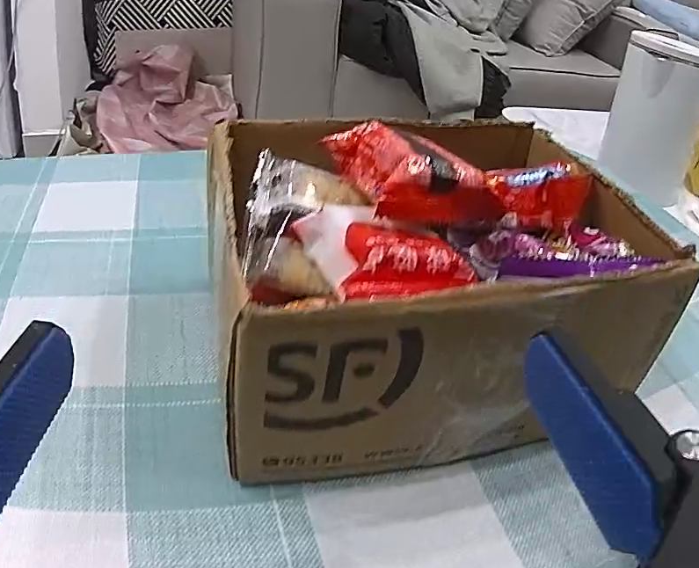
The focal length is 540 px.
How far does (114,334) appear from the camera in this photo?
11.07 inches

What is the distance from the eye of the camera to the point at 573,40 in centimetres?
150.3

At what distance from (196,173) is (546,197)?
30.8 centimetres

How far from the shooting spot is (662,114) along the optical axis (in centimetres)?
63.1

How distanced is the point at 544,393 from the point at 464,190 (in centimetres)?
11.9

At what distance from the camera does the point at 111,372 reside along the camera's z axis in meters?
0.259

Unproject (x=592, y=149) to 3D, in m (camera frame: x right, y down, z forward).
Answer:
(0.423, -0.211, 0.843)

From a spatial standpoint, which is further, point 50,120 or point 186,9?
point 186,9

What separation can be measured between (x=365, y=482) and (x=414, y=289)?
9.9 cm

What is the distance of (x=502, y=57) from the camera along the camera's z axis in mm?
1350

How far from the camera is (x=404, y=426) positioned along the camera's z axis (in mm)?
209

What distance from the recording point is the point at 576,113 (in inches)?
39.56

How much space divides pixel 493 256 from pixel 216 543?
164 millimetres

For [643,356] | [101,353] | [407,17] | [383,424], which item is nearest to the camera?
[383,424]

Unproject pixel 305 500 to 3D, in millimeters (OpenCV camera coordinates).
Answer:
(-17, 95, 221)

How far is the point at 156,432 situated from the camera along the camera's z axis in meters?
0.236

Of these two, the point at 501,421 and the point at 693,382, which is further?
the point at 693,382
